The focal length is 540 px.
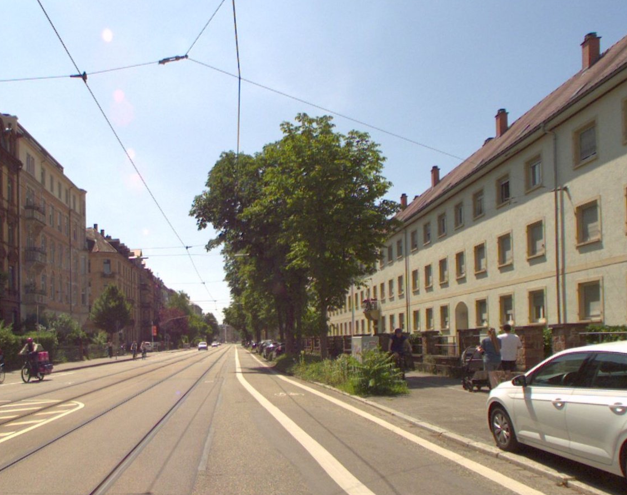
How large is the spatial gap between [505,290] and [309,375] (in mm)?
14260

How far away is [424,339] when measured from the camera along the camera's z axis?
23.2 meters

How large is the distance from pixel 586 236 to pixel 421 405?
50.6 ft

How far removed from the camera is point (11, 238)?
41.4m

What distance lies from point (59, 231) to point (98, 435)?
51673 millimetres

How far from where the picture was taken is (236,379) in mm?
19648

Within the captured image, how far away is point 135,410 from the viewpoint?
35.5ft

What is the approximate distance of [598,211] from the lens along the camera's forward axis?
24446 millimetres

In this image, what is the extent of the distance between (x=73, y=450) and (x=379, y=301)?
1870 inches

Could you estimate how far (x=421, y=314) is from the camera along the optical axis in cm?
4277

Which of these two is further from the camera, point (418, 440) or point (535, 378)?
point (418, 440)

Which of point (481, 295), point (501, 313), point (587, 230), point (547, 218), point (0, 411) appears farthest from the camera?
point (481, 295)

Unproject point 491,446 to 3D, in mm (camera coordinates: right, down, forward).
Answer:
(2369, 2764, 8111)

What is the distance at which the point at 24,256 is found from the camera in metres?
43.1

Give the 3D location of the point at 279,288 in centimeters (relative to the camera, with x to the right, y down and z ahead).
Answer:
(-228, 249, 3446)

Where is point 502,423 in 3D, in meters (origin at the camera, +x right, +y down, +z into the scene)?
(2.44, 2.38, 7.97)

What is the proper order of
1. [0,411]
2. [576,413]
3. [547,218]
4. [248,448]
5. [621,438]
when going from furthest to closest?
[547,218] > [0,411] > [248,448] > [576,413] > [621,438]

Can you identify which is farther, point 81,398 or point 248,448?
point 81,398

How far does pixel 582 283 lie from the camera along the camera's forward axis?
2477 cm

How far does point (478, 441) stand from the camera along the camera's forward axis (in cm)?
850

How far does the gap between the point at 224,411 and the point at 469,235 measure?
26.6 meters

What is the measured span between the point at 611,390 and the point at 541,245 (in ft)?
75.8

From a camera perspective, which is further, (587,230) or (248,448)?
(587,230)
